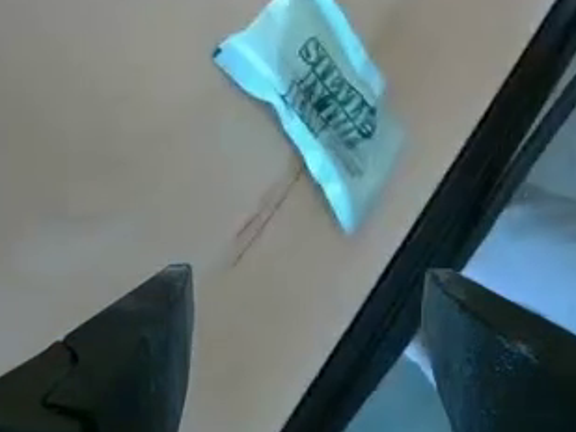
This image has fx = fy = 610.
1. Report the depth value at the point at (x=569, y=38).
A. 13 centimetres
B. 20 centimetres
B
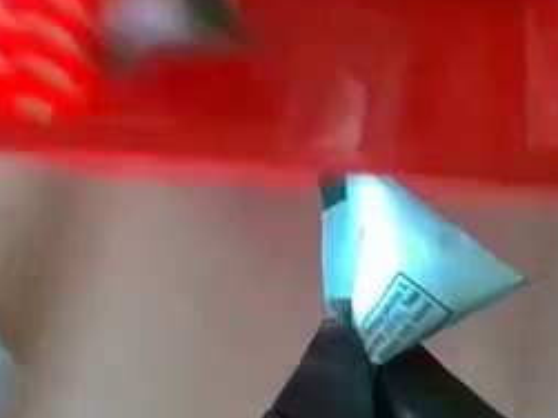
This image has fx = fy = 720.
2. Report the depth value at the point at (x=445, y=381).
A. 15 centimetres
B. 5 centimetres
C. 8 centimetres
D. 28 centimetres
C
